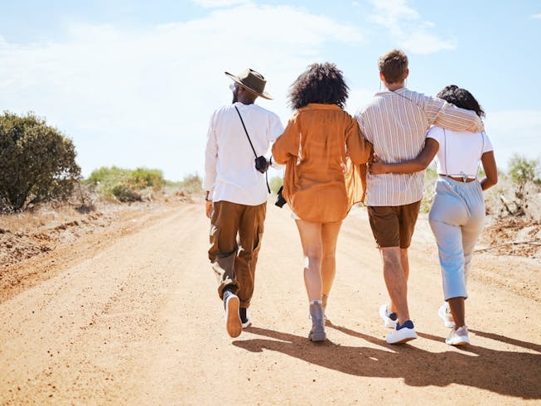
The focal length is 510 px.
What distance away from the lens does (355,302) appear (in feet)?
18.9

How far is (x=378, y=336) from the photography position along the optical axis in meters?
4.56

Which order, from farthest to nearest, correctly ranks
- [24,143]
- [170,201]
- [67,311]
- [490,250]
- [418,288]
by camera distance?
[170,201] → [24,143] → [490,250] → [418,288] → [67,311]

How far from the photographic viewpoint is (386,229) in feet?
14.3

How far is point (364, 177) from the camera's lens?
15.2 ft

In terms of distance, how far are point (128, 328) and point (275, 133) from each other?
2.26 m

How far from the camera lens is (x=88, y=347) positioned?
4196 millimetres

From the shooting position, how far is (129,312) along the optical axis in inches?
207

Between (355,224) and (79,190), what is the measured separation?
31.0ft

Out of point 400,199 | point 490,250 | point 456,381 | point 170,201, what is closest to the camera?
point 456,381

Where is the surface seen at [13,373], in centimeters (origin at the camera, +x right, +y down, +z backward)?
(-185, 123, -366)

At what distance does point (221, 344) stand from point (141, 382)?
98 centimetres

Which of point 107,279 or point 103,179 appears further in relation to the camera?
point 103,179

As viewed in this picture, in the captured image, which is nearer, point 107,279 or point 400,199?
point 400,199

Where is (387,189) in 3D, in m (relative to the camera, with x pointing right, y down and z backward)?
(1.00, -0.12, -4.38)

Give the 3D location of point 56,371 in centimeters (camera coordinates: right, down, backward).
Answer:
(-155, 122, -368)

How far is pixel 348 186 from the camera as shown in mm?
4802

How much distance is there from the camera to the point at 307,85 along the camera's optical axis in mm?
4389

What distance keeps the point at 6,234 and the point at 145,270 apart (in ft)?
11.7

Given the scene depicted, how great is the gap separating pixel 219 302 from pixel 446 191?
110 inches

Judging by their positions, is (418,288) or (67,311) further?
(418,288)

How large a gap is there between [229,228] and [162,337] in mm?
1143

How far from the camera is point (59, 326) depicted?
4.77 metres
